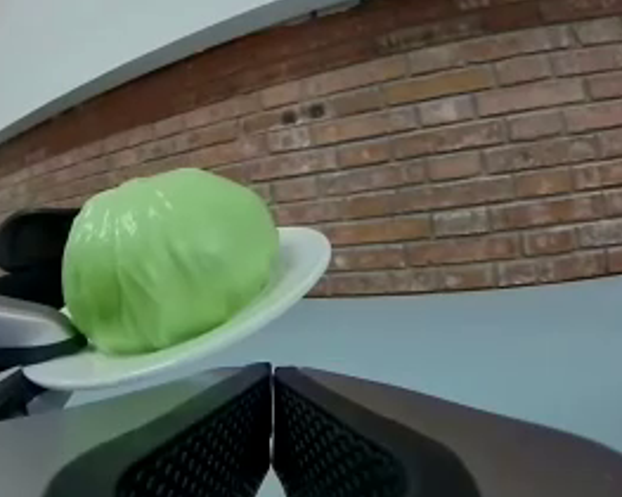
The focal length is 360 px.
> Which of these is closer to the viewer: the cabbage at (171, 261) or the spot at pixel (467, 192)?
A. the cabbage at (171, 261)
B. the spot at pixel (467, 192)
A
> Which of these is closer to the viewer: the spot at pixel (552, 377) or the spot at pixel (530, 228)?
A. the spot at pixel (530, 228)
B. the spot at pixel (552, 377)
B
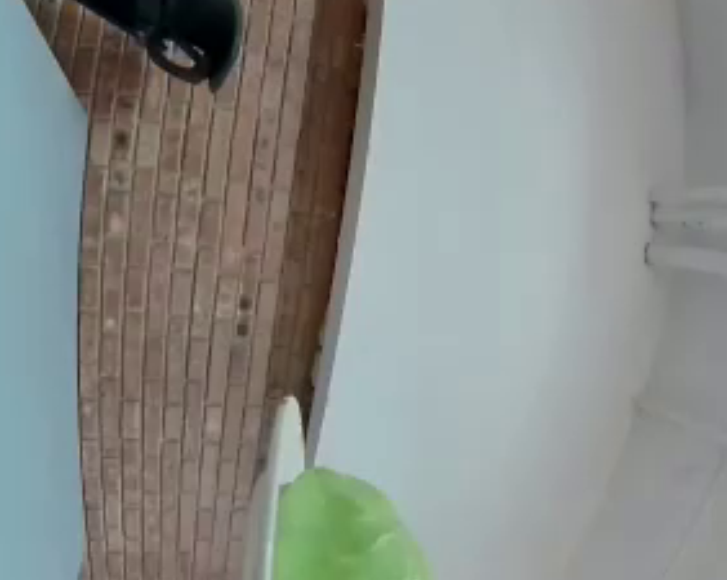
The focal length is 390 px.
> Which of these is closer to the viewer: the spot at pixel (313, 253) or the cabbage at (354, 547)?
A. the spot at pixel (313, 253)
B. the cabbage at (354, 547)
B
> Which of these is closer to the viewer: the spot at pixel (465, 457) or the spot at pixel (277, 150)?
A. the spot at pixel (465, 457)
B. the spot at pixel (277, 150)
B
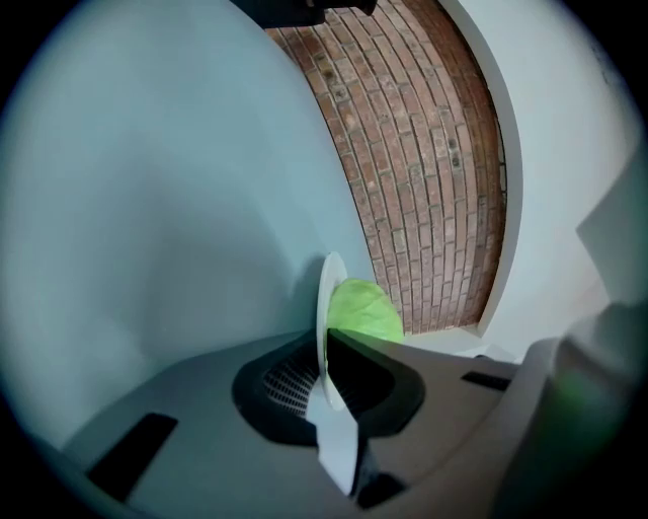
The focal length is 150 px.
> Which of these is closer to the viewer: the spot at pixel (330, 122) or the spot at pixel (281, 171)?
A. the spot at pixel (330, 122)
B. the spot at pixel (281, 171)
B
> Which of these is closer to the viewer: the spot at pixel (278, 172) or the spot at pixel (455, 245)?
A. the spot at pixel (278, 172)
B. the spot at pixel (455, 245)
A
